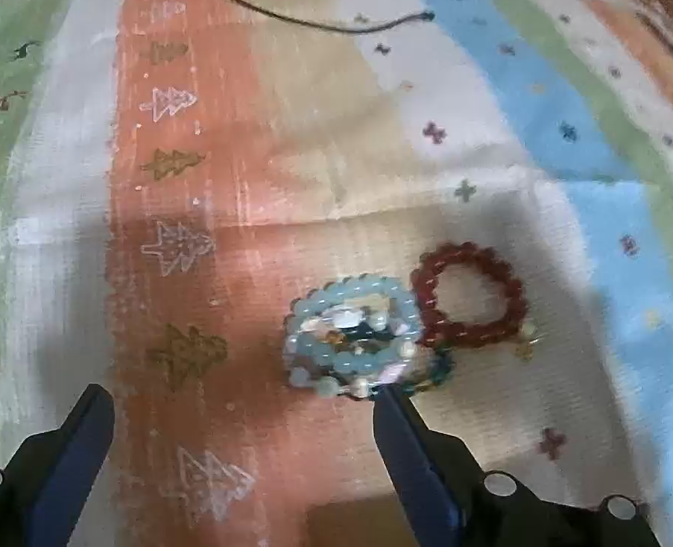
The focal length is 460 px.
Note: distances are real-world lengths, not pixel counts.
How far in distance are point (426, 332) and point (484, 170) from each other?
5.25 inches

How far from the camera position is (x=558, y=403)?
242mm

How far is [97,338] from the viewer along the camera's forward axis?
21.2cm

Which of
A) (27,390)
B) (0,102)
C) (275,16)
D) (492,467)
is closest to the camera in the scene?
(27,390)

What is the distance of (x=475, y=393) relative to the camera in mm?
239

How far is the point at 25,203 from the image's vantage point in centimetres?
23.9

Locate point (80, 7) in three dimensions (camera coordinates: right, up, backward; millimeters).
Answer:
(-246, 278, -355)

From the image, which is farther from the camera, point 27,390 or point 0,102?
point 0,102

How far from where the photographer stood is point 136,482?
0.180 m

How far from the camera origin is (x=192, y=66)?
0.326 m

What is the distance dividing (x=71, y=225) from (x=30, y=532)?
0.737 ft

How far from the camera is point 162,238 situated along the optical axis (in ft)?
0.817

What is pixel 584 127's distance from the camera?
1.211 ft

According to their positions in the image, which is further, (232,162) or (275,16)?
(275,16)

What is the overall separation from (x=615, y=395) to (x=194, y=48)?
40.6 centimetres

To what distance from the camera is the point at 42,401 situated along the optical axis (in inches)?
7.50

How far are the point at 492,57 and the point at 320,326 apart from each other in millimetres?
328

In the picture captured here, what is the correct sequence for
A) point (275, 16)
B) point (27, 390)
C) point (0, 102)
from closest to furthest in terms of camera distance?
point (27, 390) → point (0, 102) → point (275, 16)

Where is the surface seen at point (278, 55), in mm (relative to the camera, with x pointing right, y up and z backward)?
(-42, 180, -347)

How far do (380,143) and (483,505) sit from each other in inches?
10.69

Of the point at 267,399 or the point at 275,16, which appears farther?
the point at 275,16

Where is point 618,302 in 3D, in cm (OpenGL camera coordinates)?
(20.4, -2.0, -28.3)

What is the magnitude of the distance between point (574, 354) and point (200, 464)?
226 millimetres
